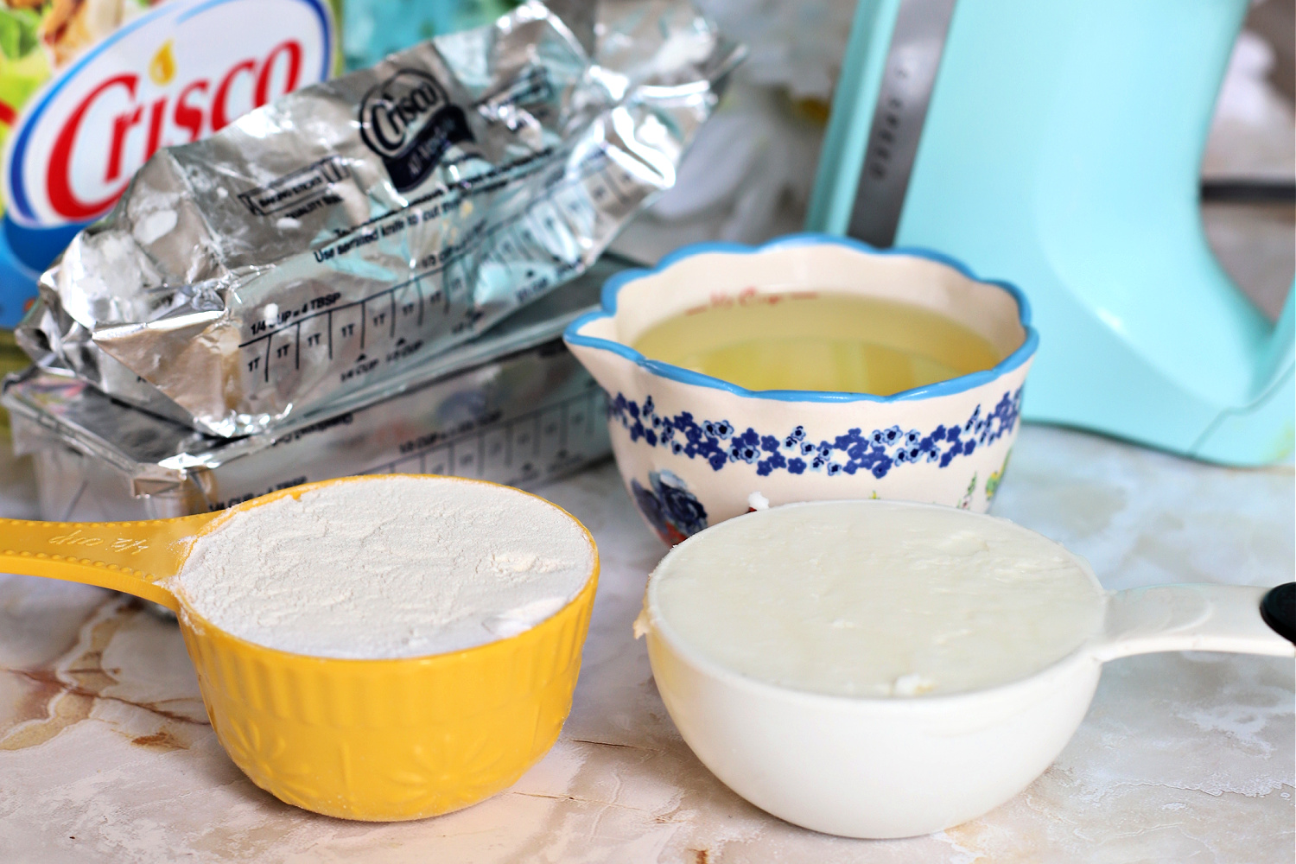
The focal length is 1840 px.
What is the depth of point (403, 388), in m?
0.44
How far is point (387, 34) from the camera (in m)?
0.55
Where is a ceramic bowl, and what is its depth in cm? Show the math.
Position in the image: (801, 429)
Opposite edges: (606, 390), (1023, 383)
Size in the image = sqrt((1023 - 606)**2 + (390 - 383)**2) = 417 px
Real size ~ 9.2 cm
Distance from the camera = focal length * real size / size in the image = 1840 * 9.2 / 417 = 40.6 cm
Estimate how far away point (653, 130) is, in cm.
49.2
